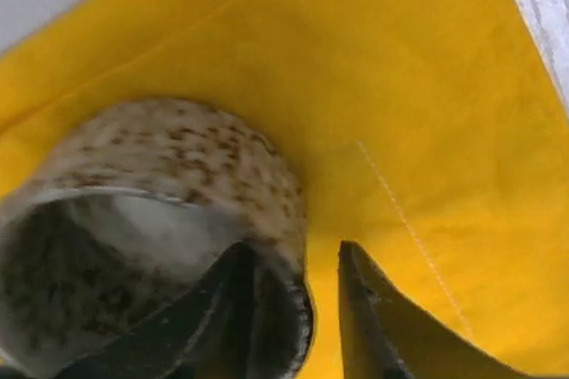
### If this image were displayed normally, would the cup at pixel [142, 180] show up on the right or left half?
left

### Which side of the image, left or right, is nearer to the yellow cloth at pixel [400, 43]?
right

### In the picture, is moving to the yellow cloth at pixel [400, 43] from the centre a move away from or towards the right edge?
towards

